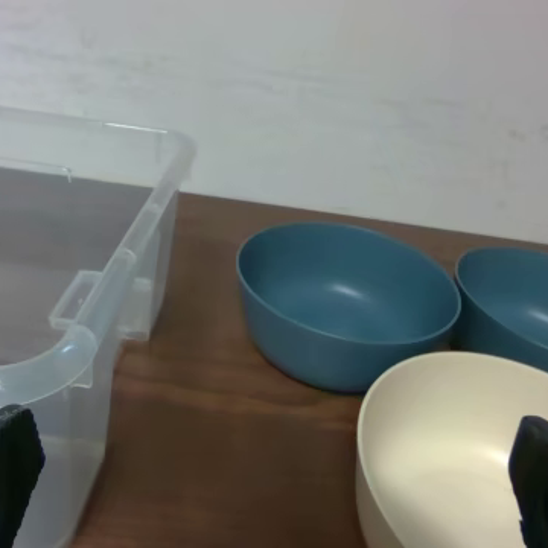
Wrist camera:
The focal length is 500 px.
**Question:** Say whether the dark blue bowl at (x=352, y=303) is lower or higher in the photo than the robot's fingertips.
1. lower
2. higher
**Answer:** 2.

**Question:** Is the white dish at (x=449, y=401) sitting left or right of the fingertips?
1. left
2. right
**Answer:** 2.

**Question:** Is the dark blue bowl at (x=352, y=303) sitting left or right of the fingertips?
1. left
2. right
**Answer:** 2.

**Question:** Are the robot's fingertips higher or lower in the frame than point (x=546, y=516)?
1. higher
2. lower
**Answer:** 1.

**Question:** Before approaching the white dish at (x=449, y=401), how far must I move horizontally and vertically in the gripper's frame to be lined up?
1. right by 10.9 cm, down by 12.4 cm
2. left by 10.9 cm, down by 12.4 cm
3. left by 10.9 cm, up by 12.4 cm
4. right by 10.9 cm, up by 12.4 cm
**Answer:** 1.

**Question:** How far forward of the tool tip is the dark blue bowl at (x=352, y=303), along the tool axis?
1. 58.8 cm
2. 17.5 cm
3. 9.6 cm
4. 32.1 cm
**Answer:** 4.

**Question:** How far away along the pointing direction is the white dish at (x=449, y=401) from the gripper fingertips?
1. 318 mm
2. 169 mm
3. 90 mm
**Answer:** 2.

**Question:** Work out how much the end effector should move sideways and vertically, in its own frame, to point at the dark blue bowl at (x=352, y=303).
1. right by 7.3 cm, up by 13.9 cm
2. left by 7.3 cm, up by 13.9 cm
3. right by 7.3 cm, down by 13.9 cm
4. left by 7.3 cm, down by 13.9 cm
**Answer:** 3.

